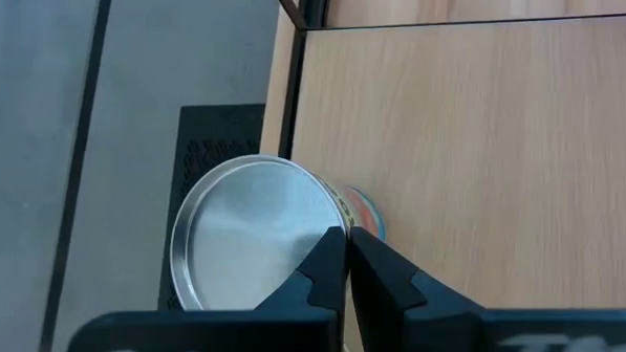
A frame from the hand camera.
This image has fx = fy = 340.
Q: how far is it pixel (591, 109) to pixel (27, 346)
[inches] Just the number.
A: 76.3
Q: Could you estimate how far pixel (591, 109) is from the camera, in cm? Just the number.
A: 18.4
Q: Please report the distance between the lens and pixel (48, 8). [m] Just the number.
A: 1.596
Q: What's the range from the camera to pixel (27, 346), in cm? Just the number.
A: 138.1
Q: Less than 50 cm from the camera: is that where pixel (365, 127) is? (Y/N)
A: Y
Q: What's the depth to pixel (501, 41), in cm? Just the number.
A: 20.3
